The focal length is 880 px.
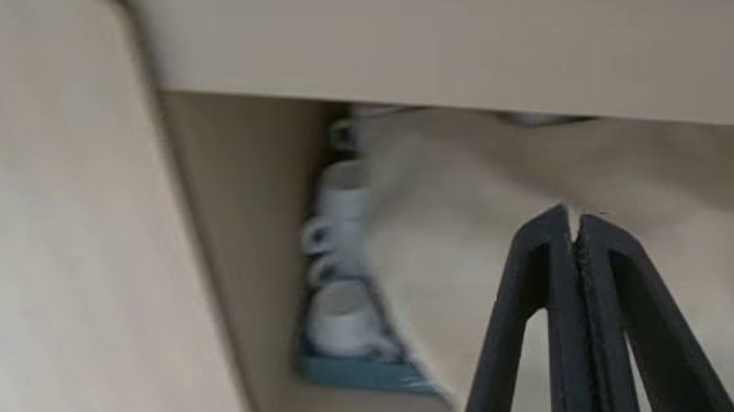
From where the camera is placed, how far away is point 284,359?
2.802 feet

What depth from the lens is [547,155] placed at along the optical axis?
0.81 m

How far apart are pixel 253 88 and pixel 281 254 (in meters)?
0.27

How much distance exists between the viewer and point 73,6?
0.56m

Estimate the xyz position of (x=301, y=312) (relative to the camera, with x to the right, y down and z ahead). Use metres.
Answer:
(-0.062, 0.107, 0.897)

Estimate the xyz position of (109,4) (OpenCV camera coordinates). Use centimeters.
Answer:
(-14.6, -11.6, 55.2)

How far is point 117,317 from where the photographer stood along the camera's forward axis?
2.406ft

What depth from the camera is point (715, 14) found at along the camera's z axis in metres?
0.47

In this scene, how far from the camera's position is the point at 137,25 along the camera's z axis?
570 millimetres

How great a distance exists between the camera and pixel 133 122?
602mm

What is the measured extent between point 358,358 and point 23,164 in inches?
13.93

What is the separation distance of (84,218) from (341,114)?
14.30 inches

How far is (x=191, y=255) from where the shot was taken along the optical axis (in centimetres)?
67.2

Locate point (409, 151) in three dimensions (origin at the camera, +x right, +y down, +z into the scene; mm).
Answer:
(42, -51, 835)

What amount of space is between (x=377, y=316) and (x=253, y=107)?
232 mm

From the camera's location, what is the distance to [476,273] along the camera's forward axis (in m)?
0.79

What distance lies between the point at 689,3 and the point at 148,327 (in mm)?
483

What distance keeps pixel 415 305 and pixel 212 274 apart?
0.641 ft
